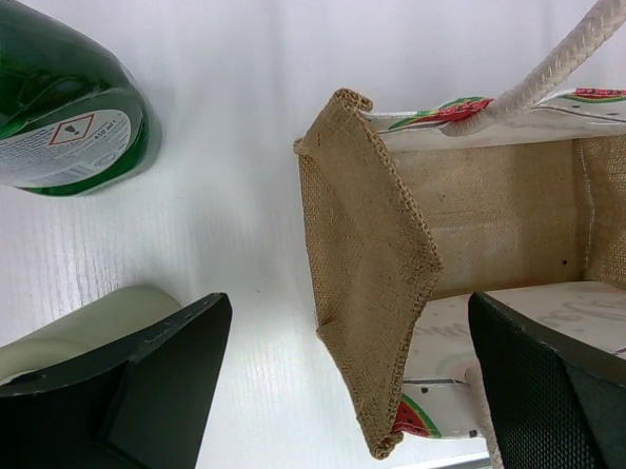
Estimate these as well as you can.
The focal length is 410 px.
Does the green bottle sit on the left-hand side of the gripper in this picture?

yes

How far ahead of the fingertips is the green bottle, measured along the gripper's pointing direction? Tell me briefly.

2.4 inches ahead.

